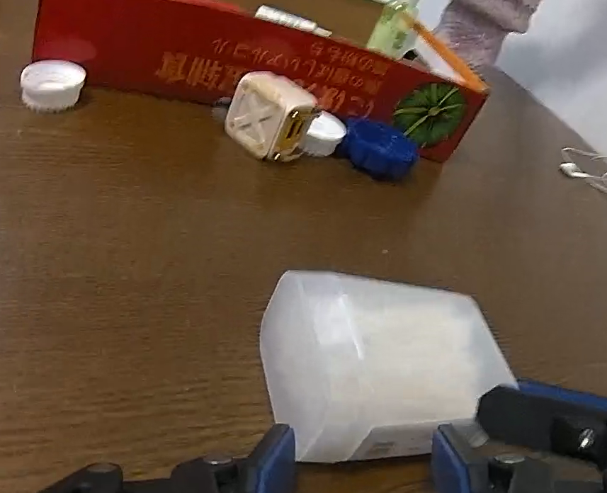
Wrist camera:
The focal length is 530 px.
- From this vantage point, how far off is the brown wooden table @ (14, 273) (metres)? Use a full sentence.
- The camera is separated from the brown wooden table @ (14, 273) by 0.191 metres.
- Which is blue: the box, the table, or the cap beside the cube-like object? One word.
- Cap
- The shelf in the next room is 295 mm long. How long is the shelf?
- 295 mm
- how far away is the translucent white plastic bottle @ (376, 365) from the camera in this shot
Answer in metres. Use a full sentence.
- The distance between the lens and the translucent white plastic bottle @ (376, 365) is 0.159 metres.
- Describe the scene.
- A translucent white plastic container lies on a brown wooden table, close to the dark and blue fingers of a gripper. Behind it are white and blue caps, a small cream-coloured cube-like object and a red box with Japanese writing. White earphones lie off to the right.
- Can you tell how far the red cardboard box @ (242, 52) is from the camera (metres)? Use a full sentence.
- The red cardboard box @ (242, 52) lies at roughly 0.325 metres from the camera.
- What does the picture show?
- A gripper near a translucent white container on a wooden table, with some caps and a red box behind it.
